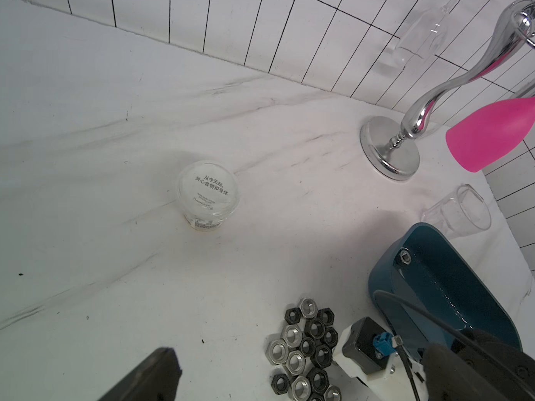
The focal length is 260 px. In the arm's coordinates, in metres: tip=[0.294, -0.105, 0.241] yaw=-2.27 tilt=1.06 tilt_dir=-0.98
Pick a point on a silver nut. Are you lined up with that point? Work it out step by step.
Silver nut: at (276, 353)
Going straight down, the gripper lands at: (199, 364)
Error right in the picture ≈ 0.085 m
Error up in the picture ≈ 0.012 m
Picture right, in the arm's axes = (cos(yaw), sin(yaw)) = (cos(-2.27), sin(-2.27)) = (-0.644, -0.765)
Picture up, in the arm's axes = (-sin(yaw), cos(yaw)) = (0.765, -0.644)
Move = error right × picture right + error up × picture up = 0.085 × (-0.644, -0.765) + 0.012 × (0.765, -0.644) = (-0.046, -0.073) m
Target = tip + move = (0.294, -0.105) + (-0.046, -0.073) = (0.248, -0.178) m
Length of the move = √((-0.046)² + (-0.073)²) = 0.086 m
Lined up (within 0.02 m)? 0.086 ≥ 0.02, so no
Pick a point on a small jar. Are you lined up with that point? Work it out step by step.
Small jar: at (207, 182)
Going straight down, the gripper lands at: (199, 364)
Error right in the picture ≈ -0.029 m, ignoring height (the point only appears right of the landing spot because of the viewpoint)
Error up in the picture ≈ 0.169 m
Picture right, in the arm's axes = (cos(yaw), sin(yaw)) = (cos(-2.27), sin(-2.27)) = (-0.644, -0.765)
Picture up, in the arm's axes = (-sin(yaw), cos(yaw)) = (0.765, -0.644)
Move = error right × picture right + error up × picture up = -0.029 × (-0.644, -0.765) + 0.169 × (0.765, -0.644) = (0.148, -0.087) m
Target = tip + move = (0.294, -0.105) + (0.148, -0.087) = (0.442, -0.192) m
Length of the move = √(0.148² + (-0.087)²) = 0.172 m
Lined up (within 0.02 m)? 0.172 ≥ 0.02, so no
